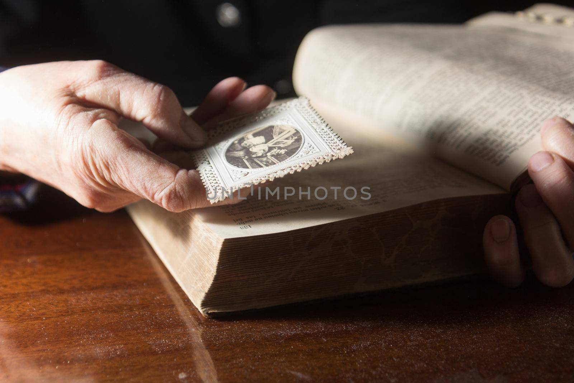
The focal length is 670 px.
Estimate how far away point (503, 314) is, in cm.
29.1
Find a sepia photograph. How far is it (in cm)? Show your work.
Position in the image: (264, 147)
Edge pixels: (225, 158), (302, 136)
Apparent size = √((302 − 225)² + (158 − 136)²) = 80 px
Real size ≈ 3.7 cm
Distance from the camera = focal length × real size / apparent size = 670 × 3.7 / 80 = 31.0 cm
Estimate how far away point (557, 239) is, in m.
0.304
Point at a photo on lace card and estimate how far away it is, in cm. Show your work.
Position in the image: (266, 147)
Edge pixels: (197, 169), (330, 128)
Apparent size = √((330 − 197)² + (169 − 128)²) = 139 px
Real size ≈ 6.3 cm
Distance from the camera = focal length × real size / apparent size = 670 × 6.3 / 139 = 30.4 cm
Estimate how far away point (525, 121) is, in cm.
34.0
